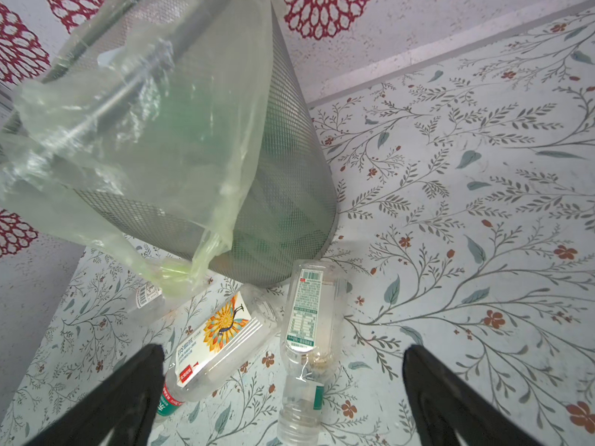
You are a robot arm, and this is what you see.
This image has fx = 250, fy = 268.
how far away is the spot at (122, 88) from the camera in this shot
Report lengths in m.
It's 0.105 m away.
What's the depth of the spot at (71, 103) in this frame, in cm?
Somewhere near 10.2 cm.
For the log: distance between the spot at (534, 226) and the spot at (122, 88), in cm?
It's about 36.6 cm.
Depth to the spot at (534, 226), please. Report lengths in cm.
27.1 cm from the camera.
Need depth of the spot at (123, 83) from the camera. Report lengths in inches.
4.1 in from the camera.
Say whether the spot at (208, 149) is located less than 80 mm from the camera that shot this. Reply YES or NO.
NO
